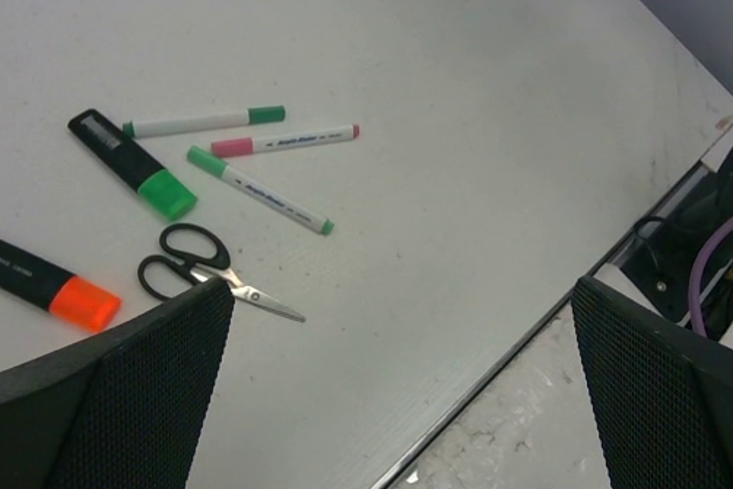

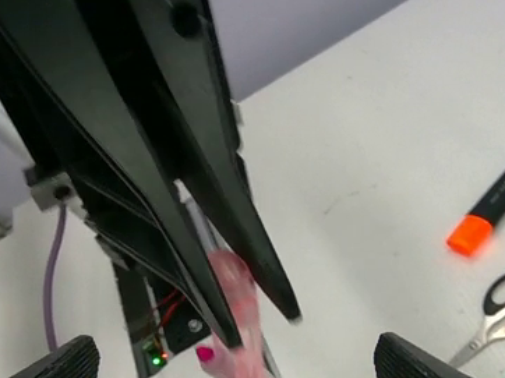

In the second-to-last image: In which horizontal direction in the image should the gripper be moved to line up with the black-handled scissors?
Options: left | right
left
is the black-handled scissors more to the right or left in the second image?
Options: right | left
right
